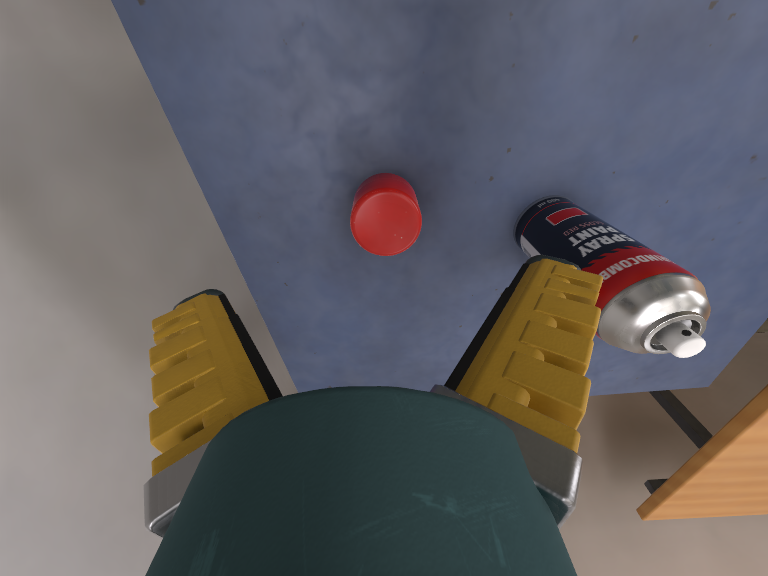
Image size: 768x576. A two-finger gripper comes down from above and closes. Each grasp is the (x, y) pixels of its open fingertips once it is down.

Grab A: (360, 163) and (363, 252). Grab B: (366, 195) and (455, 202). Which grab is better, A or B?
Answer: A

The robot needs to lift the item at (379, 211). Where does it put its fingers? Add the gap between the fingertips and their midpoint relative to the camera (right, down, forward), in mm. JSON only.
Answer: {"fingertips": [[342, 213], [429, 209]], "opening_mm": 83, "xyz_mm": [2, -74, 275]}

